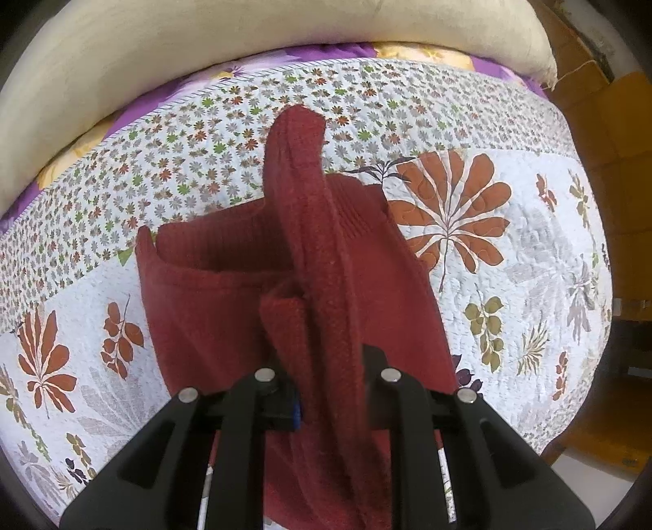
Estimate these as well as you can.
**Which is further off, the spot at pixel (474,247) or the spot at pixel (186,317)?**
The spot at pixel (474,247).

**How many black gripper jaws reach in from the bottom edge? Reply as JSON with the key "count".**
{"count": 2}

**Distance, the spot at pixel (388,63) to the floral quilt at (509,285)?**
32.8 centimeters

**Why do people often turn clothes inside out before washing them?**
It helps protect the outer surface from fading and wear.

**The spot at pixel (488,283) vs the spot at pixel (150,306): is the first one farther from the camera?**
Yep.

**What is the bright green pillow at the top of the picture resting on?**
It's cream, not green; it rests on the bedding.

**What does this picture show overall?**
A black two-fingered gripper holds up a piece of dark red fabric over a bed covered with a leaf-patterned quilt, with a cream cushion or pillow at the top.

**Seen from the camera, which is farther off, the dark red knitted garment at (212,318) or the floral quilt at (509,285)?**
the floral quilt

